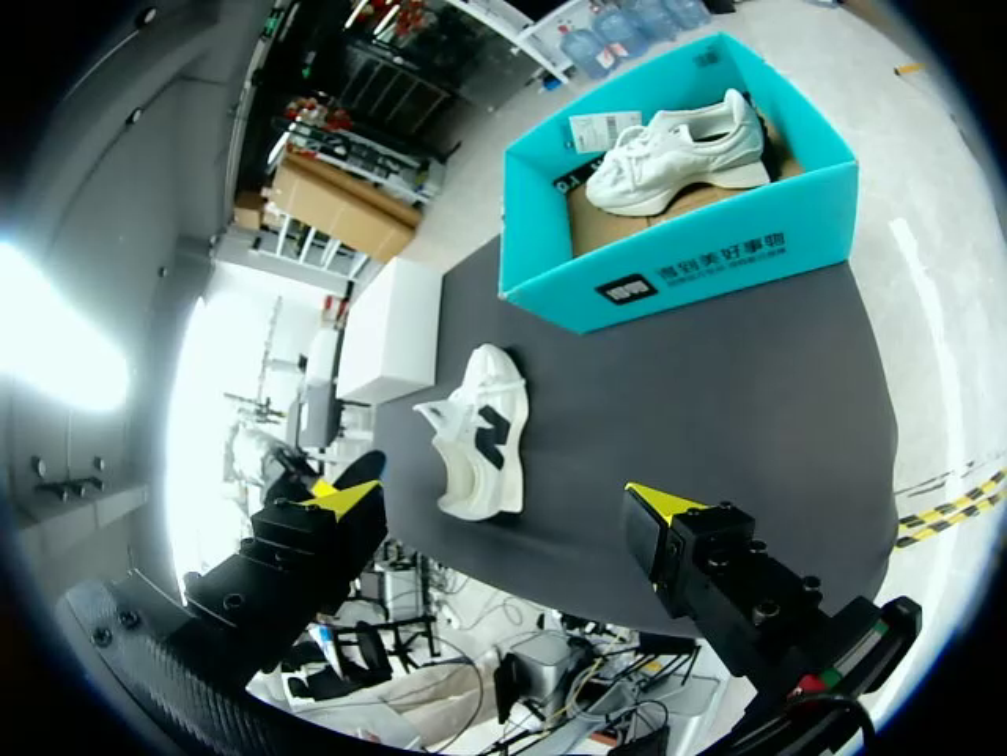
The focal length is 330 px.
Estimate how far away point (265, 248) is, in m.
3.888
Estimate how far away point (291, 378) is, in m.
3.820
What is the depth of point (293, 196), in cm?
266.2
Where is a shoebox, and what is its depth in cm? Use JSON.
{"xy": [691, 276], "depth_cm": 29.7}
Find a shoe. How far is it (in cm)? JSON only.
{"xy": [479, 433], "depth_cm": 48.9}
